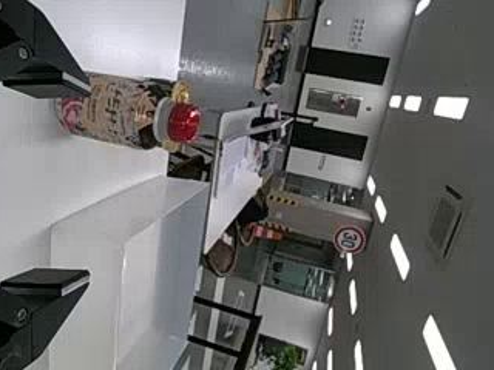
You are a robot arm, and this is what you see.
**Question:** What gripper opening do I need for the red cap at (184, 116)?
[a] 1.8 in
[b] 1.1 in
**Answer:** [b] 1.1 in

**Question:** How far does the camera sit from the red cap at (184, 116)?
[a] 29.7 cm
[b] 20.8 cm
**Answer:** [a] 29.7 cm

